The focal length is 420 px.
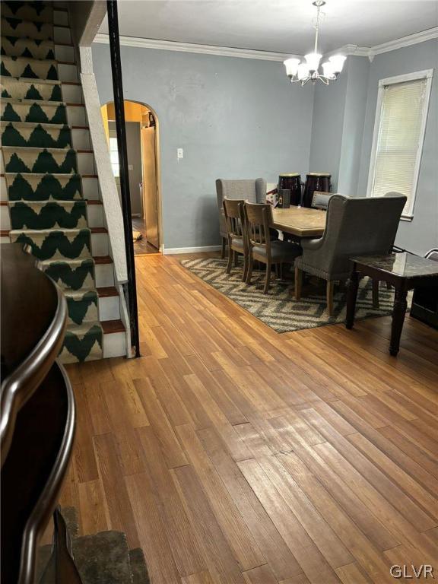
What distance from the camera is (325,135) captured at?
6.09 metres

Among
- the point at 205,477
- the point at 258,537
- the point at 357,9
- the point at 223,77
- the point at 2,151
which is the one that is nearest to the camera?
the point at 258,537

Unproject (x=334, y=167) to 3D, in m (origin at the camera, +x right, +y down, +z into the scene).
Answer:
(1.63, -1.76, 5.96)

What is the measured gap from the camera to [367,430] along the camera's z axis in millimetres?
2162

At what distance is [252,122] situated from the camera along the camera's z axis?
238 inches

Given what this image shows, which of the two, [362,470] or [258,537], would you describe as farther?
[362,470]

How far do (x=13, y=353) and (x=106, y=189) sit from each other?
2702 mm

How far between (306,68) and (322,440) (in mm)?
3583

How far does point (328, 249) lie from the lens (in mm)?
3512

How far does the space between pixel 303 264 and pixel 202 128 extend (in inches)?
116

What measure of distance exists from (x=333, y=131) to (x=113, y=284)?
4343mm

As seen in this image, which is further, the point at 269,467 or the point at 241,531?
the point at 269,467

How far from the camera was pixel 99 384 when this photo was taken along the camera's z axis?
100 inches

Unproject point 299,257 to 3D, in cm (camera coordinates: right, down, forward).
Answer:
(76, -33, 397)

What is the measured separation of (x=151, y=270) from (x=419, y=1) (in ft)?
12.5

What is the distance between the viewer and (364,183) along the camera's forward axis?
591 centimetres

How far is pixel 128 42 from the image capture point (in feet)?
17.0

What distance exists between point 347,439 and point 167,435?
891 millimetres

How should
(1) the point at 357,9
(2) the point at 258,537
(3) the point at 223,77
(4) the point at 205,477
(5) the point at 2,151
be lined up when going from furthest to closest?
(3) the point at 223,77, (1) the point at 357,9, (5) the point at 2,151, (4) the point at 205,477, (2) the point at 258,537

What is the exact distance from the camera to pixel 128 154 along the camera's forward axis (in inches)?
355

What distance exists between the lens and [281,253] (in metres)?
4.25

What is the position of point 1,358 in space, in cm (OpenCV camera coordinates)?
(-20, 6, 38)

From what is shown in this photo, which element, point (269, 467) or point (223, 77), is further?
point (223, 77)
